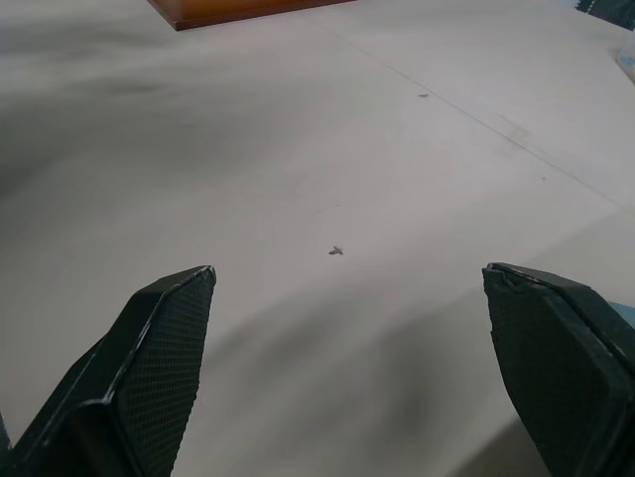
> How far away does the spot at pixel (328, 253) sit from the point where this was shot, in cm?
21.7
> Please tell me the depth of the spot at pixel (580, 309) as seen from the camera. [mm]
67
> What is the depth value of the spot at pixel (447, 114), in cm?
34.5
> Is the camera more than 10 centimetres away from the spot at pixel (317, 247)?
Yes
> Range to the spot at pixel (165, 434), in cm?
6.9
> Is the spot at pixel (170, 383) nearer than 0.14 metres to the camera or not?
Yes
